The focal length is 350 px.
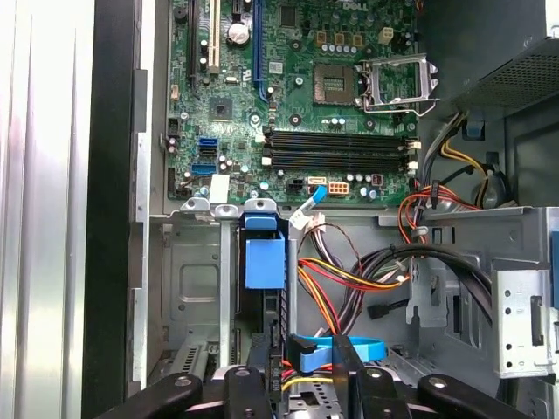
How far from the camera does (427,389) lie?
0.10 metres

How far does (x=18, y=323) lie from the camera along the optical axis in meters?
0.31

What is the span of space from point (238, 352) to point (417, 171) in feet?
0.84

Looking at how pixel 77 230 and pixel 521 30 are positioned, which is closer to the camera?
pixel 521 30

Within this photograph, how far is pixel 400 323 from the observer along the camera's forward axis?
34.9cm

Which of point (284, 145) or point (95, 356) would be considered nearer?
point (95, 356)

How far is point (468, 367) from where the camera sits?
268 millimetres

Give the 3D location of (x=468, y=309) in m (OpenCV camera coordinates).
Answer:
(0.185, 0.094, 0.336)

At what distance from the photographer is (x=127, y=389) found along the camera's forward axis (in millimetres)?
160

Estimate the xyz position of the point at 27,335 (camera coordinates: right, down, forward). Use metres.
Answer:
(-0.230, 0.111, 0.311)

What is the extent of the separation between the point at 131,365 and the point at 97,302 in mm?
34

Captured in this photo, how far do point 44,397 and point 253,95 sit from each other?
338 millimetres

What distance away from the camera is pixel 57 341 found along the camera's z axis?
31.4 cm

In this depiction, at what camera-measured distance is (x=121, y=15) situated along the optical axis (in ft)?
0.54

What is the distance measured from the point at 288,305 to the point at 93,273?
0.328 feet

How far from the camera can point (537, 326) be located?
195mm

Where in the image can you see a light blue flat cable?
[327, 350]

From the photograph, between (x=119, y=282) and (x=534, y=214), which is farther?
(x=534, y=214)
